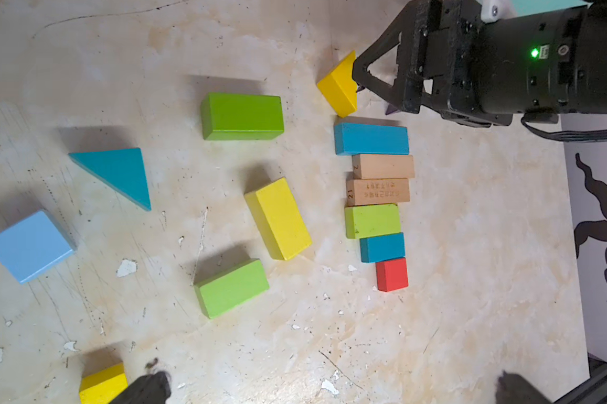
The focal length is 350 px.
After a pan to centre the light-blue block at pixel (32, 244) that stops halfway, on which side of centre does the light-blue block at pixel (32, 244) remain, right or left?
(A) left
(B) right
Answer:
A
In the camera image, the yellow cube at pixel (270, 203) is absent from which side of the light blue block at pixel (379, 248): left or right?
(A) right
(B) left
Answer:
A
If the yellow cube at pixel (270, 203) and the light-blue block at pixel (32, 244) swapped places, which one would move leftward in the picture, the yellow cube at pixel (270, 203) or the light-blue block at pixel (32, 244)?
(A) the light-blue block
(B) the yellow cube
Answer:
B
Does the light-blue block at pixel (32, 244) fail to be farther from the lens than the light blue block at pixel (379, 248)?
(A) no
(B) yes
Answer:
B
